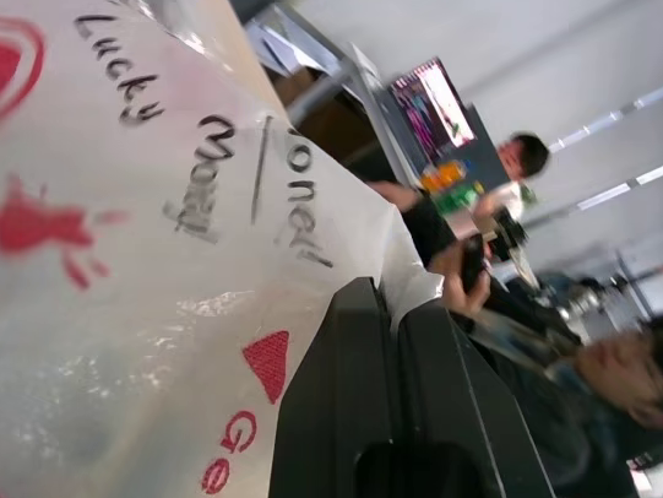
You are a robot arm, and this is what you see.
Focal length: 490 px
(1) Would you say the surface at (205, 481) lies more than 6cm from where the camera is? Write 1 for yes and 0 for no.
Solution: 1
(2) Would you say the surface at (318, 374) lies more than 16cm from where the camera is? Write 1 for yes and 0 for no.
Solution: 0
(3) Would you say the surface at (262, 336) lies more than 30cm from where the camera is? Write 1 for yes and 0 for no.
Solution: 0
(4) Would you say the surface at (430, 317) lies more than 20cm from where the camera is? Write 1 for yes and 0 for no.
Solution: 0
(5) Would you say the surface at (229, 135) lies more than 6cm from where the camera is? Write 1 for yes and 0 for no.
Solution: 1
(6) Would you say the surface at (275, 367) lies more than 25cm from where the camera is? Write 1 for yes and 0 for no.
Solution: 0
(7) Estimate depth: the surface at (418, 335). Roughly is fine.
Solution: 7cm
